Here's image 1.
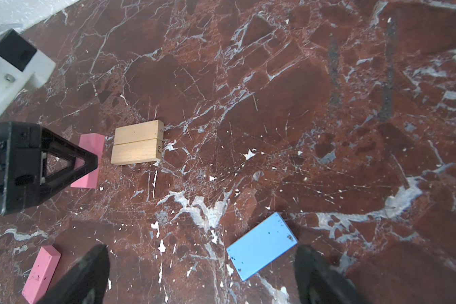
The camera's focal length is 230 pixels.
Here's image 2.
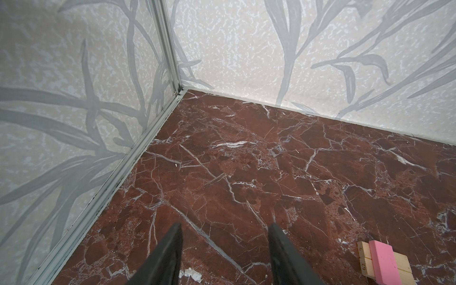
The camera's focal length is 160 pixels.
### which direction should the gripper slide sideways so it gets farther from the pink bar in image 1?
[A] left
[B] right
B

